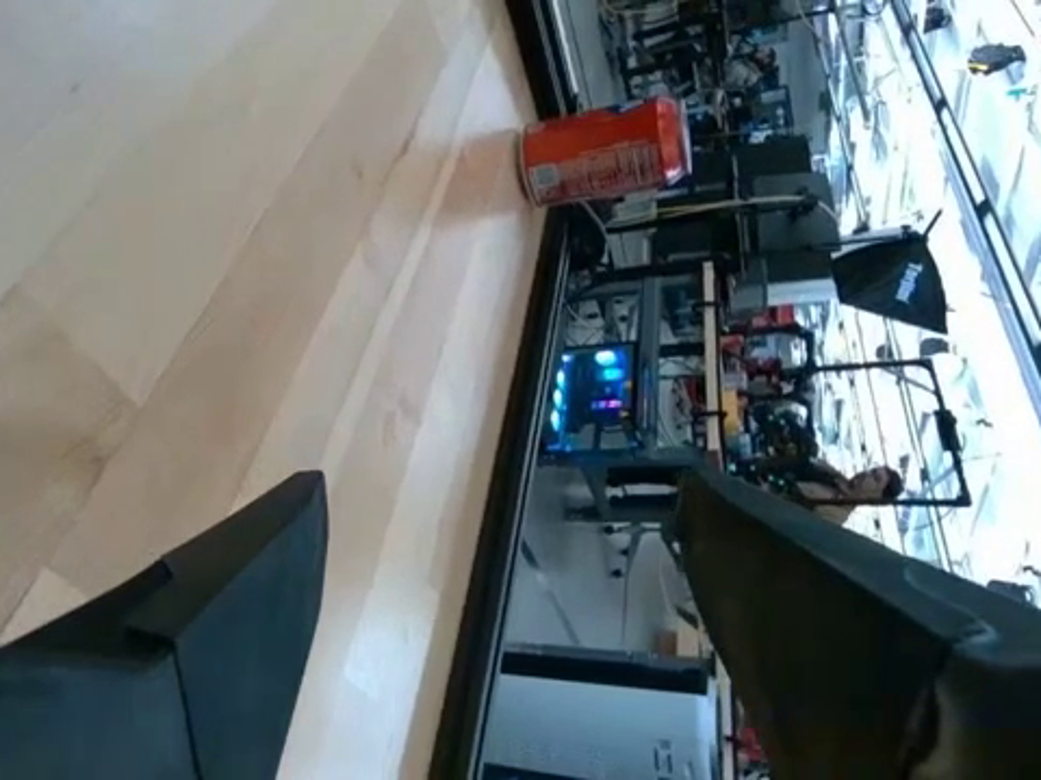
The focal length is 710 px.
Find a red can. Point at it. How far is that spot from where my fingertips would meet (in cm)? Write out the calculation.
Where the fingertips would meet: pixel (487, 514), depth ≈ 10.9 cm
Red can: pixel (608, 152), depth ≈ 51.1 cm
Forward = object depth - fingertip depth = 51.1 - 10.9 = 40.2 cm
Right of the fingertips ≈ 12.6 cm
Down from the fingertips ≈ -19.2 cm
Straight-line distance = √(forward² + right² + down²) = √(40.2² + 12.6² + (-19.2)²) = 46.3 cm
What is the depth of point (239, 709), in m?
0.073
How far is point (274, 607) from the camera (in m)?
0.082
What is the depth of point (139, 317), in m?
0.207
